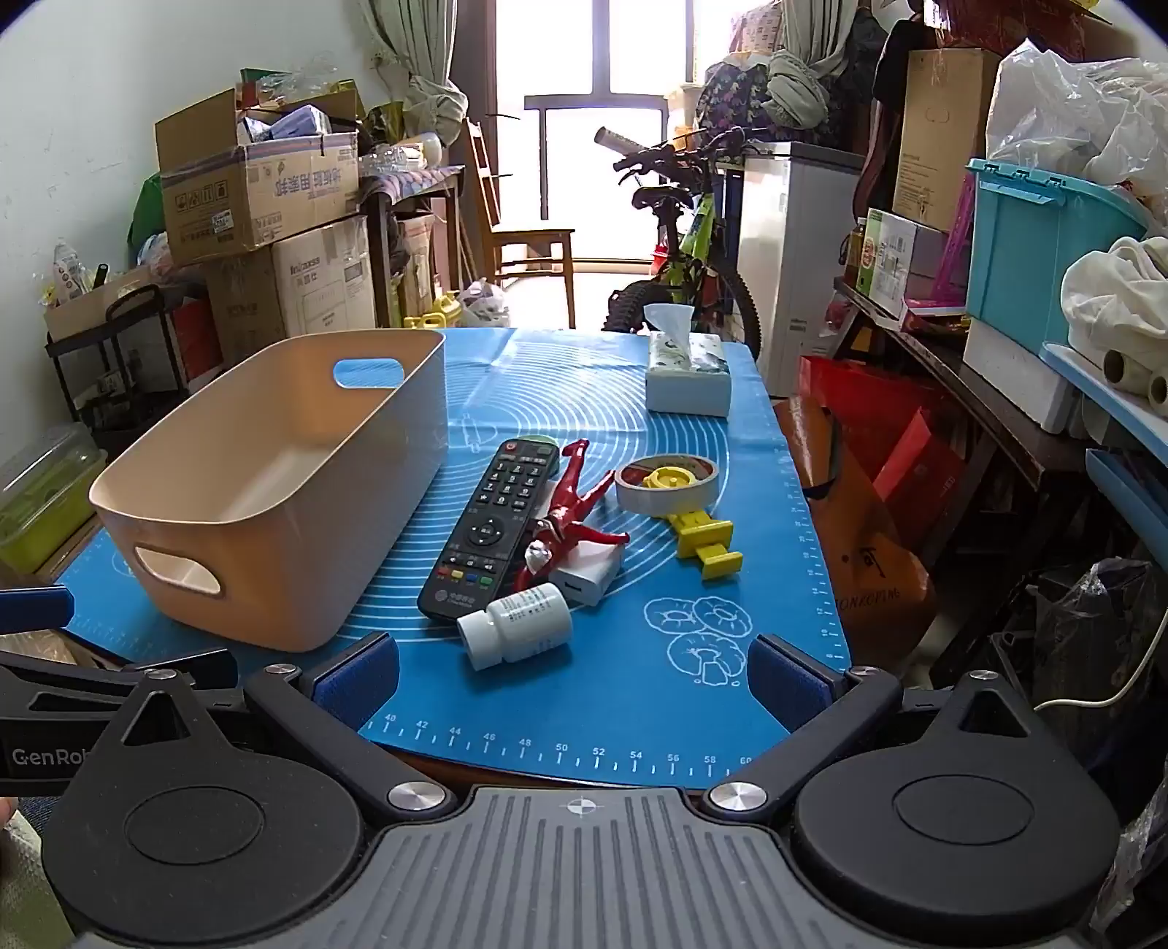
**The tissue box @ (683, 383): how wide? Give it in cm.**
My estimate is 8.7 cm.

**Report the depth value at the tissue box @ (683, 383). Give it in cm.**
The camera is 55.0 cm from the tissue box @ (683, 383).

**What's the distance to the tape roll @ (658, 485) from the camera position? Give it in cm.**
The depth is 41.9 cm.

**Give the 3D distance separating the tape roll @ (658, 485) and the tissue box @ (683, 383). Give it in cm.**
Best guess: 17.9 cm.

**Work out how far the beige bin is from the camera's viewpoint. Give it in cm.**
It's 23.4 cm away.

